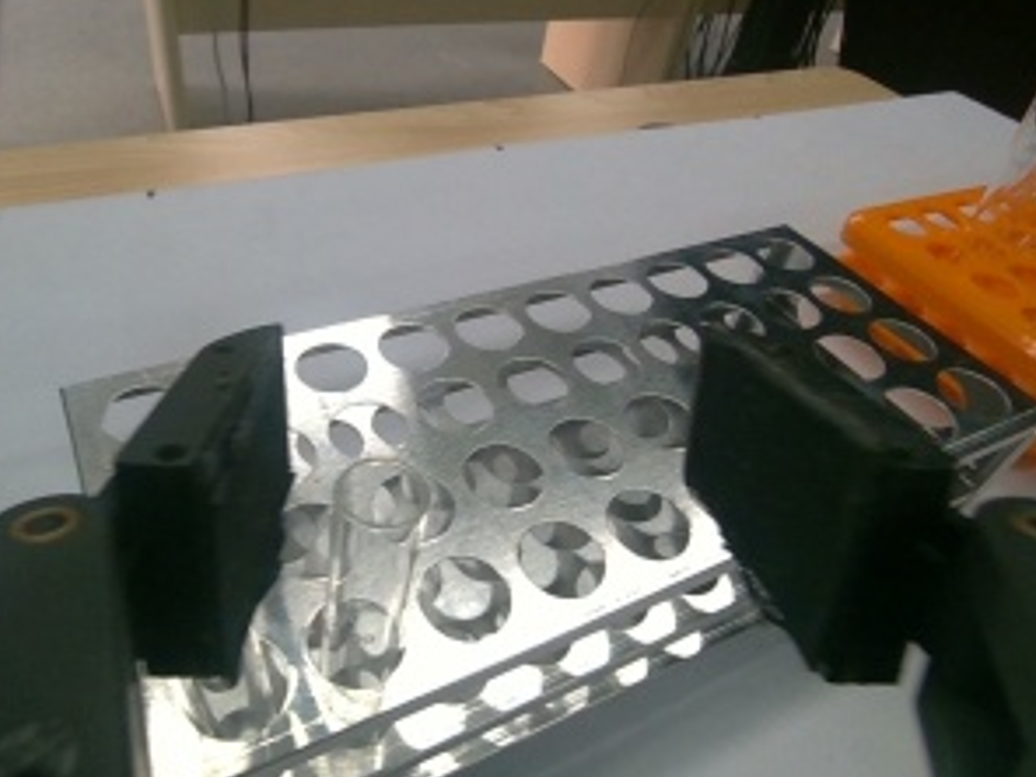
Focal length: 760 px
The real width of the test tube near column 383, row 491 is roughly 1.5 cm.
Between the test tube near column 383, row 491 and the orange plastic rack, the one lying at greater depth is the orange plastic rack.
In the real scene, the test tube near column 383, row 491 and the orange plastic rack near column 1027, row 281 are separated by 30.5 cm, point to point.
